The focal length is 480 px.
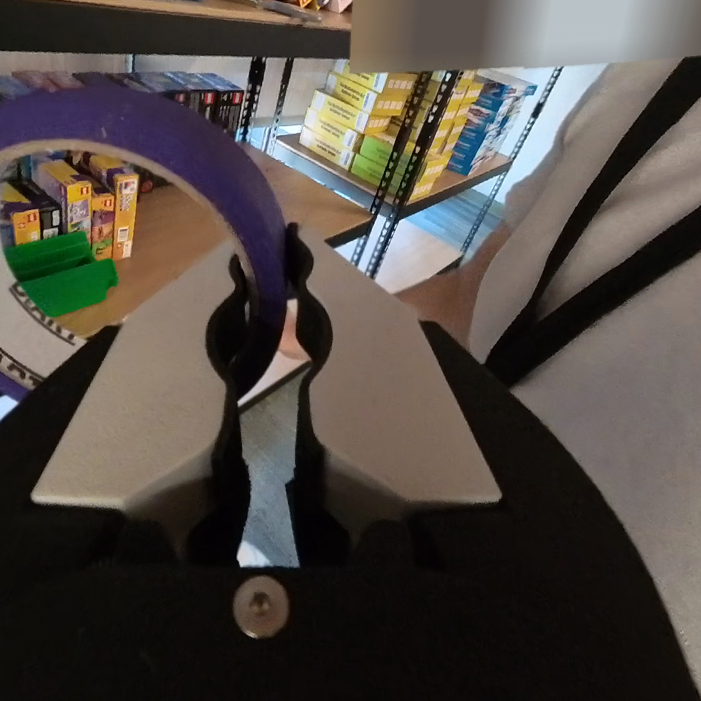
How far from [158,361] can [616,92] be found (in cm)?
27.9

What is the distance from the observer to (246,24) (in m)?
0.620

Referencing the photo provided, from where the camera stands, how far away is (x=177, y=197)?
1.172 meters

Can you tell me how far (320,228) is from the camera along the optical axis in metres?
1.283

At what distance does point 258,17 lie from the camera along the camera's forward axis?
634 mm

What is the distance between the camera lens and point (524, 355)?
26.5cm

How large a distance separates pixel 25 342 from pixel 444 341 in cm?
12.3

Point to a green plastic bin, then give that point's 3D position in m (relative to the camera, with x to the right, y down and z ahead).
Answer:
(61,275), at (-0.477, -0.125, 0.707)

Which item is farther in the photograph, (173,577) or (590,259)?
(590,259)

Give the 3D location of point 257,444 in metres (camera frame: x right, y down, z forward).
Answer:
(-0.306, 0.276, 1.526)

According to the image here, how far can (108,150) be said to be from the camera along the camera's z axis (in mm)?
88

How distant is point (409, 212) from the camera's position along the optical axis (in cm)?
166.6

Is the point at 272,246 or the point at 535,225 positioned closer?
the point at 272,246

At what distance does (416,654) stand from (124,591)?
0.101ft

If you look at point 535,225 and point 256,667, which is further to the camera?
point 535,225

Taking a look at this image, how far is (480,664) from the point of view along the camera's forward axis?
0.054 m

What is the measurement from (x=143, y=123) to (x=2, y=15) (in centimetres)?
50.8

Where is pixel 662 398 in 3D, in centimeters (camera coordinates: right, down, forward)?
(11.8, 1.5, 21.3)
